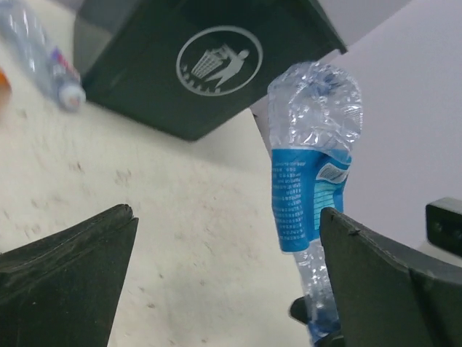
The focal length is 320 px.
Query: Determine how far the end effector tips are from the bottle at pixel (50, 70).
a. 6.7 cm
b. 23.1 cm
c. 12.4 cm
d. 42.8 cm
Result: d.
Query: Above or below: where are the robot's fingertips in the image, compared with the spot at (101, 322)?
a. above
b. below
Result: a.
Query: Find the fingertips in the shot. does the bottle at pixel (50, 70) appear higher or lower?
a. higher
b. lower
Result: a.
